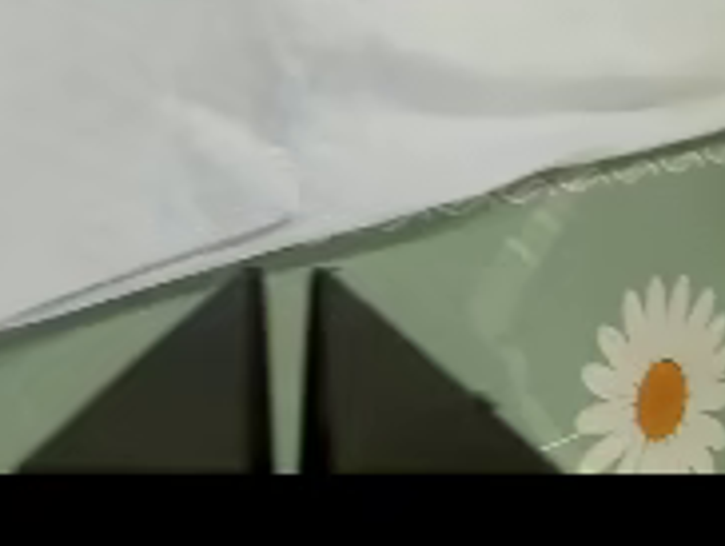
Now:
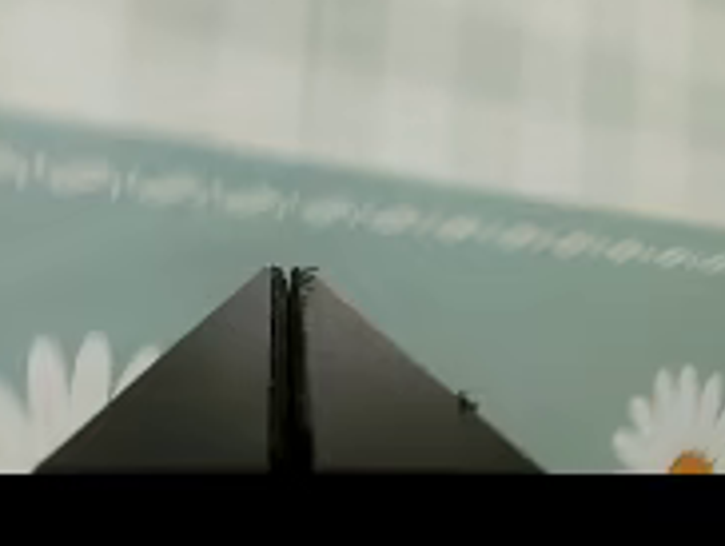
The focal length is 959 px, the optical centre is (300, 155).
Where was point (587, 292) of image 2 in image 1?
[548, 235]
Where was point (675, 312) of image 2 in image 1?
[640, 226]
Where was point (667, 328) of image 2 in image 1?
[633, 245]
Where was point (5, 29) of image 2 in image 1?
out of view
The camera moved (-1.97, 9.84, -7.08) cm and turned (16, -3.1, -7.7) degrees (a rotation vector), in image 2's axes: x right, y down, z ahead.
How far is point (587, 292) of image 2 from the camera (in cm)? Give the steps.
Match in image 1: (548, 235)
Lens distortion: small
With the camera's turn undone = (548, 235) rotated by (-16, 3.1, 7.7) degrees = (591, 562)
Disparity in y = 562 - 292 = 270 px
Pixels from centre = 562 - 155 = 407 px
Depth = (focal length · move down - pixels from centre · move ahead) / disparity = (959 · 9.84 - 407 · (-7.08)) / 270 = (9436.56 - (-2881.56)) / 270 = 12318.12 / 270 = 45.6 cm
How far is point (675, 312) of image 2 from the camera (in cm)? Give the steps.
Match in image 1: (640, 226)
Lens distortion: small
With the camera's turn undone = (640, 226) rotated by (-16, 3.1, 7.7) degrees = (693, 567)
Disparity in y = 567 - 312 = 255 px
Pixels from centre = 567 - 155 = 412 px
Depth = (focal length · move down - pixels from centre · move ahead) / disparity = (959 · 9.84 - 412 · (-7.08)) / 255 = (9436.56 - (-2916.96)) / 255 = 12353.52 / 255 = 48.4 cm
